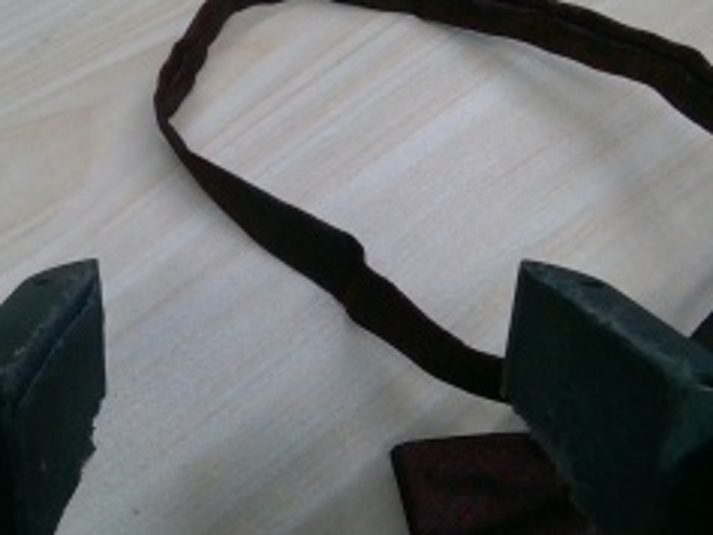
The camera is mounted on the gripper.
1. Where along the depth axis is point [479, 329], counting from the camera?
roughly 15 centimetres
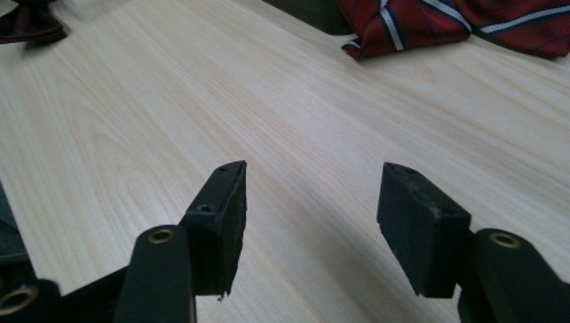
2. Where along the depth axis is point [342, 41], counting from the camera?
roughly 19 centimetres
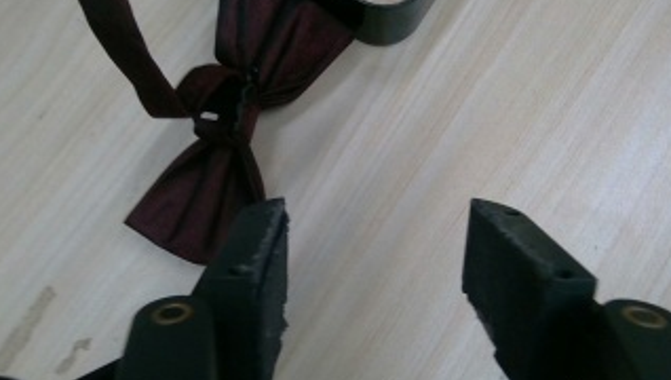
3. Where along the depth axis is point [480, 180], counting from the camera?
roughly 19 centimetres
